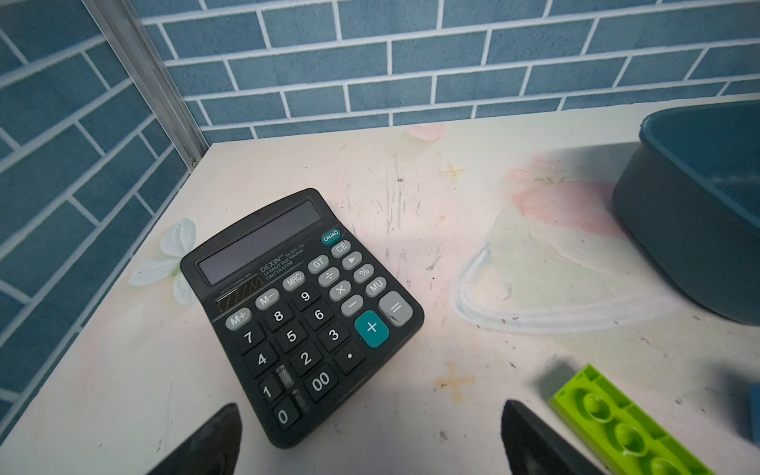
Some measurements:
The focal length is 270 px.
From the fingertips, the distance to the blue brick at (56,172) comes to 37.0 cm.
